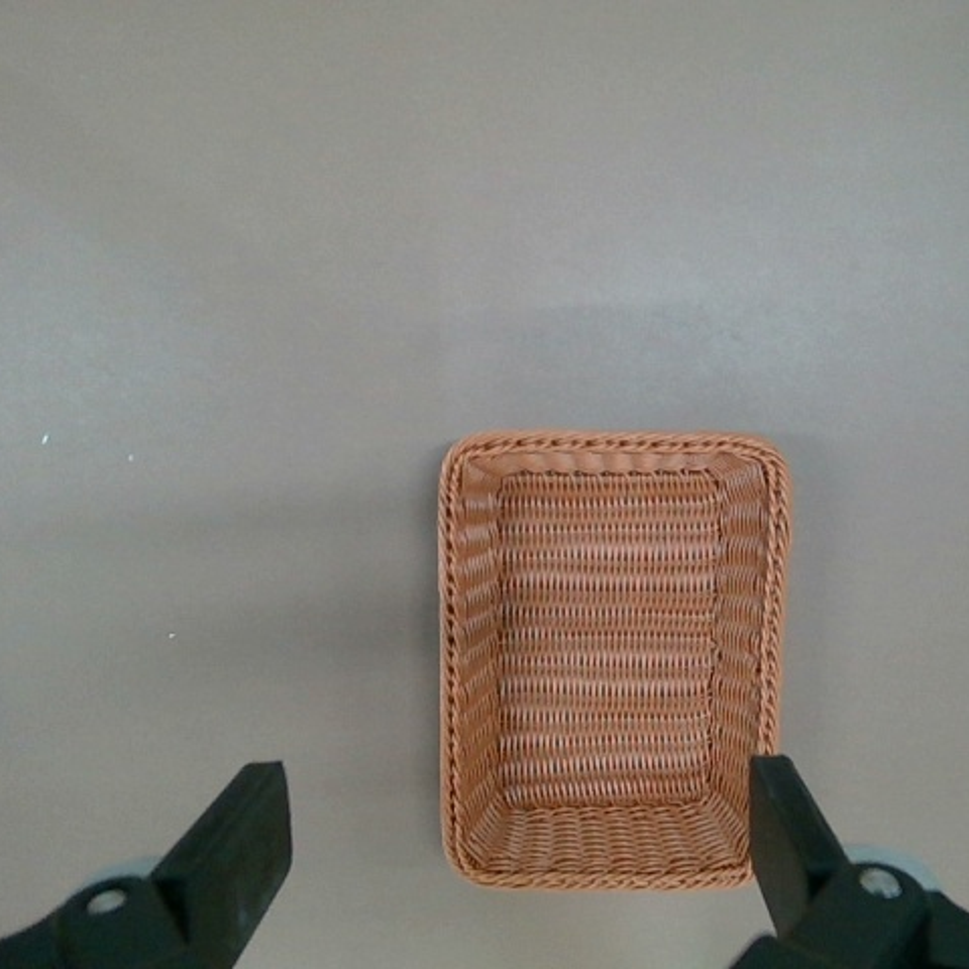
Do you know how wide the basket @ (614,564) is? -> Approximately 242 millimetres
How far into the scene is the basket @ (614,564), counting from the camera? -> Approximately 605 millimetres
